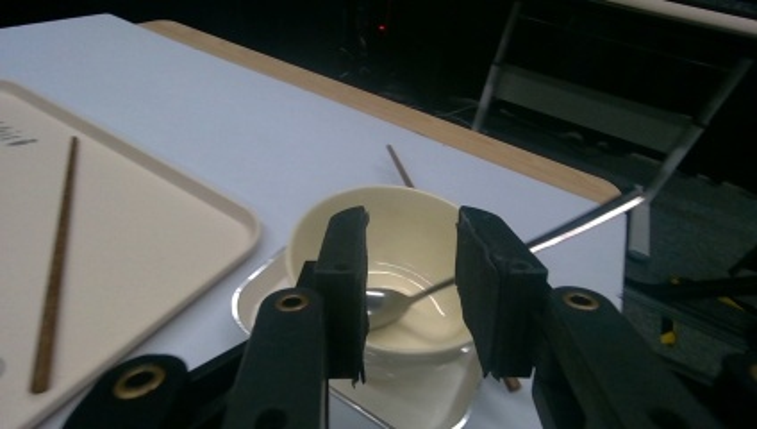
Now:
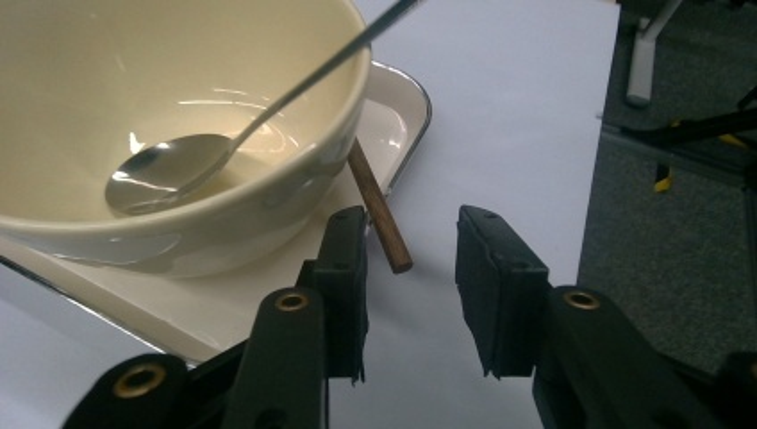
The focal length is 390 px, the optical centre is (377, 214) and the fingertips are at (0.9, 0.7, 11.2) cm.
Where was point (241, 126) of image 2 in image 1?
[412, 289]
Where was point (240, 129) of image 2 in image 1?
[412, 292]
